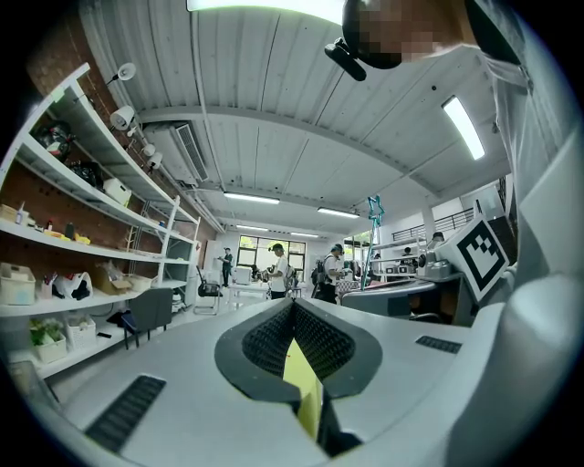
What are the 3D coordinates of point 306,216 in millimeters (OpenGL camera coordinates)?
(492, 552, -4682)

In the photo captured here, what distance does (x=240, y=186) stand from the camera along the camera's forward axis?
10.306 ft

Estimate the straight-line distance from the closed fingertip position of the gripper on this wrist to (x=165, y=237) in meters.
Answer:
2.280

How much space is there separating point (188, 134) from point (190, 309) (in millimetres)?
3230

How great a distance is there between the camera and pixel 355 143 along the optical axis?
5.487 feet

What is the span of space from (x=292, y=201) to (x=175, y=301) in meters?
3.323

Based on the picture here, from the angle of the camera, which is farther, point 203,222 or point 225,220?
point 225,220

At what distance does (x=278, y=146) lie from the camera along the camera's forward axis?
196.9 centimetres

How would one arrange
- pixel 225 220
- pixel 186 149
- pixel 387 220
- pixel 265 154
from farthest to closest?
pixel 225 220
pixel 387 220
pixel 265 154
pixel 186 149

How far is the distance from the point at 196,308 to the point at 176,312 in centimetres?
51.9

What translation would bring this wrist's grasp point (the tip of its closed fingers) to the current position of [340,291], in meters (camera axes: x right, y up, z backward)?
(1.490, -1.745, -3.794)

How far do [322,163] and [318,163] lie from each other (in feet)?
0.213

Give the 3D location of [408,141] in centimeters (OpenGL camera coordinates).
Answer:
(172.9, 135.3, -146.2)

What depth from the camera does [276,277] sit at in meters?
2.294

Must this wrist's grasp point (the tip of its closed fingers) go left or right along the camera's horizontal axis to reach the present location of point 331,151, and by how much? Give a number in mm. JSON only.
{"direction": "right", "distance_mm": 628}

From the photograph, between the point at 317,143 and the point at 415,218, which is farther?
the point at 415,218

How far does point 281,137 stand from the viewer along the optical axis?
1.790m

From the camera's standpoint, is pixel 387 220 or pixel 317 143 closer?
pixel 317 143

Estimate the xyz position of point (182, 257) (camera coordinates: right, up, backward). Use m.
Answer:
(-2.307, -0.527, -2.441)

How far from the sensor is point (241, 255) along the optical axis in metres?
4.881

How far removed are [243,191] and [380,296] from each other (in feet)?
11.278

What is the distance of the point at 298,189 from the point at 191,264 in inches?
114.95

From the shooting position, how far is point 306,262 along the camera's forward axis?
517.6cm

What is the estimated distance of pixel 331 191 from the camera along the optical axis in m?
3.067

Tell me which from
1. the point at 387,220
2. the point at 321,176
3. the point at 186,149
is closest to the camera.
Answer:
the point at 186,149

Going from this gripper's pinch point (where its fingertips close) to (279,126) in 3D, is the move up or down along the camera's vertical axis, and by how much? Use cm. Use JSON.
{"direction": "up", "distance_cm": 132.9}

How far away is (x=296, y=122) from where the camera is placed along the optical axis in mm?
1450
